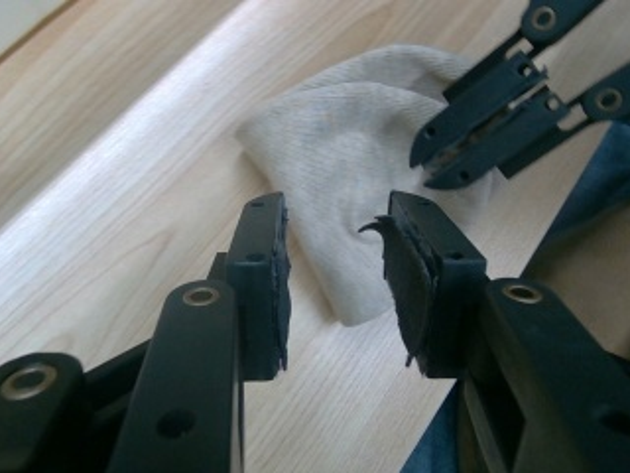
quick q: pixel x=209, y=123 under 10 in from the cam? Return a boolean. True
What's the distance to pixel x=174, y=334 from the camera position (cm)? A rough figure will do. 6 cm.
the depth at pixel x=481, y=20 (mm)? 209 mm.
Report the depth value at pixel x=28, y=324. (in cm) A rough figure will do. 14 cm.
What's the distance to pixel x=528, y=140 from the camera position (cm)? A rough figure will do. 11 cm.
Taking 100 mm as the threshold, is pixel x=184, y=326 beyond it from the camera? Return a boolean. False
